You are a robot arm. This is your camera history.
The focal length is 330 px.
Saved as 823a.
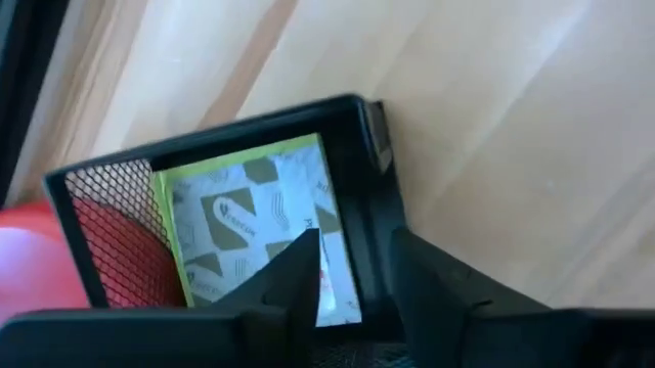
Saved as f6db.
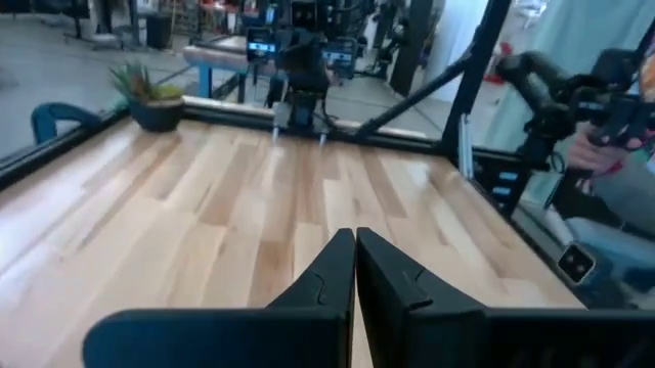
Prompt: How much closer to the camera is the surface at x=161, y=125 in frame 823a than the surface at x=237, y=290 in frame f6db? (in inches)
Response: 7.3 in

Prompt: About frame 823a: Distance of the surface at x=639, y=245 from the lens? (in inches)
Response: about 4.7 in

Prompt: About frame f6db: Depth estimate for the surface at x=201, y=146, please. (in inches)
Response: about 24.9 in

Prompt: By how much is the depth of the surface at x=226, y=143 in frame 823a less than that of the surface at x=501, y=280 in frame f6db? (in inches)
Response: 11.9 in

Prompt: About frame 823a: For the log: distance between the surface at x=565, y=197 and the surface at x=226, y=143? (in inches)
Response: about 5.1 in

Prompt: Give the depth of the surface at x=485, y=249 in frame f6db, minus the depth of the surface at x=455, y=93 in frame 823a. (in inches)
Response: 14.3 in

